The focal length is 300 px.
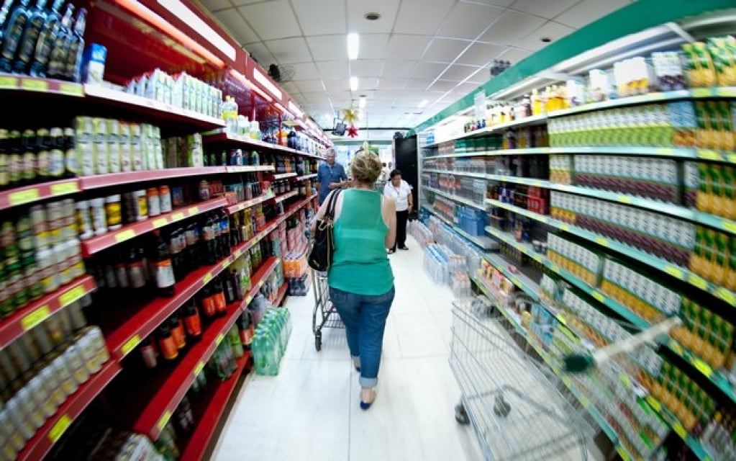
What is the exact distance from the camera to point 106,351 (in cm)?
114

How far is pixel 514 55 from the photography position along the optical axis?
5773mm

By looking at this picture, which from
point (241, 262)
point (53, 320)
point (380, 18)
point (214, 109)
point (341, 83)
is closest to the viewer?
point (53, 320)

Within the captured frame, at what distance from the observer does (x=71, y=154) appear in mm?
1067

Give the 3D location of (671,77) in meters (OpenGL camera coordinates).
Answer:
(1.48, 0.75, -1.45)

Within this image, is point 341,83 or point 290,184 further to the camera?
point 341,83

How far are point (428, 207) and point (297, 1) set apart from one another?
4727mm

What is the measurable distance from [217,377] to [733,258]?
293cm

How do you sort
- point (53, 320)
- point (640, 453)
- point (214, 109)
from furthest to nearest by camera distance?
point (214, 109)
point (640, 453)
point (53, 320)

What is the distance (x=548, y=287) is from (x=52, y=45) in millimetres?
3077

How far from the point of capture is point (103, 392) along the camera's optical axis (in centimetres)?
150

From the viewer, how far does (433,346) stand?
9.27ft

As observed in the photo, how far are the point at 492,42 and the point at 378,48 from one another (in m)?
2.01

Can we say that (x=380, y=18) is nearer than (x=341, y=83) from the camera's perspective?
Yes

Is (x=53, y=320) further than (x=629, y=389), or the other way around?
(x=629, y=389)

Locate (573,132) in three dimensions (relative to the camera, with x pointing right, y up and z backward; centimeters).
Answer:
(144, 68, -206)

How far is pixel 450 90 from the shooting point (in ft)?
28.0

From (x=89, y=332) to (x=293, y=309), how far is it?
2.59 metres

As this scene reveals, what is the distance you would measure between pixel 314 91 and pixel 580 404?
336 inches

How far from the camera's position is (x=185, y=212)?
5.45 feet

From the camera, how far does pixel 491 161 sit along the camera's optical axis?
3568mm

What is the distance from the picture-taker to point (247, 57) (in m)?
2.51

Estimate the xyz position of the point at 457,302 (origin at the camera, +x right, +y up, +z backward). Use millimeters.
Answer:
(1039, -835, -3416)
